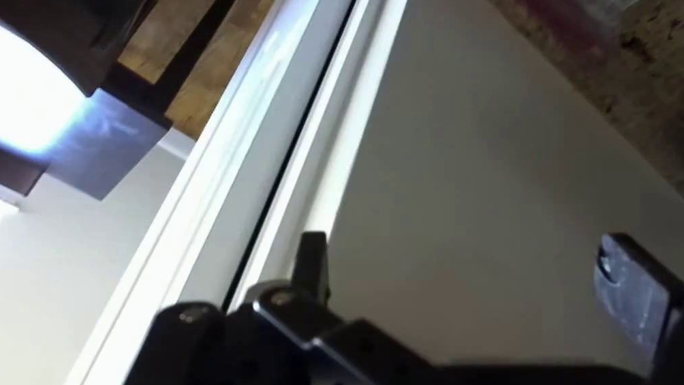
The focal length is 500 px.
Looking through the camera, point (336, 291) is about 32.0 cm away.
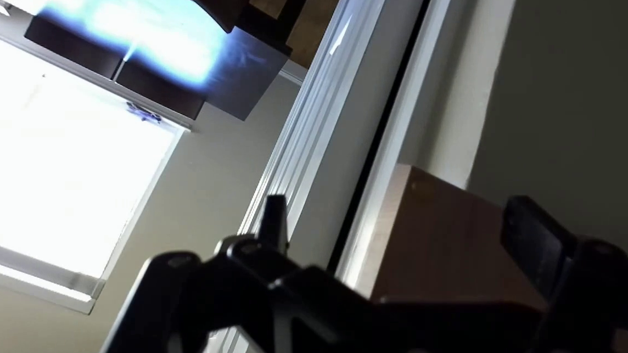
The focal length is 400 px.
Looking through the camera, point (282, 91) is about 318.0 cm away.
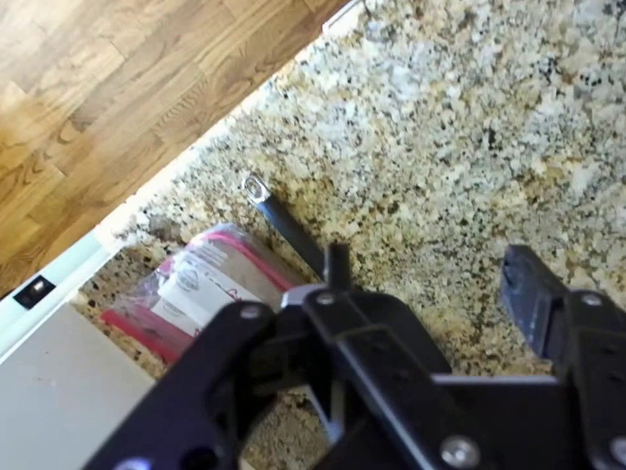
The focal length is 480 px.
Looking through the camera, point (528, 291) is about 14.6 cm away.
